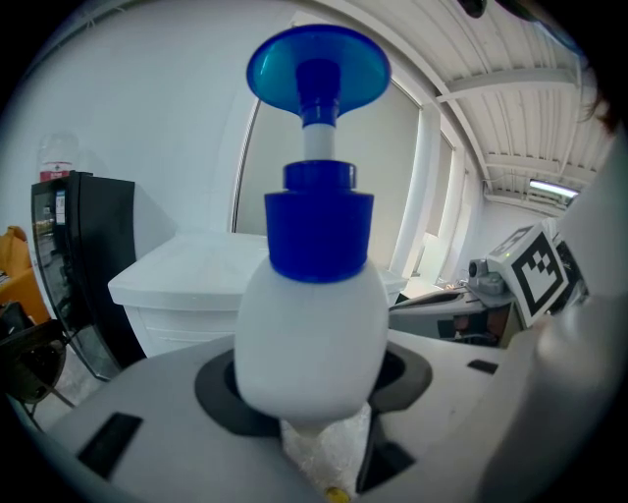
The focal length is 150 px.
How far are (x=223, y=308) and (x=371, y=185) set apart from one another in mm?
1289

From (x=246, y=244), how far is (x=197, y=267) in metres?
0.330

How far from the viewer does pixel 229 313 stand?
12.29 inches

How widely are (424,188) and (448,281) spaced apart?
6.806 ft

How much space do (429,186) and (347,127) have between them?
0.996 meters

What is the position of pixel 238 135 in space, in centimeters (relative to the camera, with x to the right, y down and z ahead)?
(-36.3, -56.2, 55.8)

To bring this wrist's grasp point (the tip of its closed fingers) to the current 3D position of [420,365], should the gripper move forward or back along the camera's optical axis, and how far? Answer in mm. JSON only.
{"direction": "back", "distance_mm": 64}

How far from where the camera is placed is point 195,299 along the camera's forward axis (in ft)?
0.870

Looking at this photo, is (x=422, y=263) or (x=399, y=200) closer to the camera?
(x=399, y=200)

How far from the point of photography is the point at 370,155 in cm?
105.8

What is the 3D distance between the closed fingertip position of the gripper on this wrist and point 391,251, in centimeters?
160.2

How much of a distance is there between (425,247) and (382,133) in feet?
5.807

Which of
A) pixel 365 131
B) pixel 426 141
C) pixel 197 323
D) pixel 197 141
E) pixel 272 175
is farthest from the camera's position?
pixel 426 141

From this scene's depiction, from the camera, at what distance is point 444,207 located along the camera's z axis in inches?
68.13

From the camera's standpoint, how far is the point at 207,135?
49.6 cm

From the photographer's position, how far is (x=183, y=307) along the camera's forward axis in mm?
254

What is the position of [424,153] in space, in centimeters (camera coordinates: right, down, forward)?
(114.7, -102.3, 116.8)

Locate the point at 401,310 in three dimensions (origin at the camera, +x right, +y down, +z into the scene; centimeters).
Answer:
(9.6, 6.5, 14.2)

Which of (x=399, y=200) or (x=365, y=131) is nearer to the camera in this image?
(x=365, y=131)

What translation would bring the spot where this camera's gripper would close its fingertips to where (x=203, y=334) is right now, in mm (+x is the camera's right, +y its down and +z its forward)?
(-295, 162, 191)

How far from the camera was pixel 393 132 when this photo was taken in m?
1.081

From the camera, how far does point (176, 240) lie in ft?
1.750

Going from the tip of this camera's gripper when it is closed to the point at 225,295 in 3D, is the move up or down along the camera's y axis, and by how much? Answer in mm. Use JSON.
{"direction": "down", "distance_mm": 44}

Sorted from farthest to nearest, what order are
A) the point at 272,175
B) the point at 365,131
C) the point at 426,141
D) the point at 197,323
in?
the point at 426,141 → the point at 365,131 → the point at 272,175 → the point at 197,323

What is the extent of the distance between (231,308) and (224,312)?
0.025 metres

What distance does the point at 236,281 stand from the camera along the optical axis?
0.361 metres

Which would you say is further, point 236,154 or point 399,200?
point 399,200
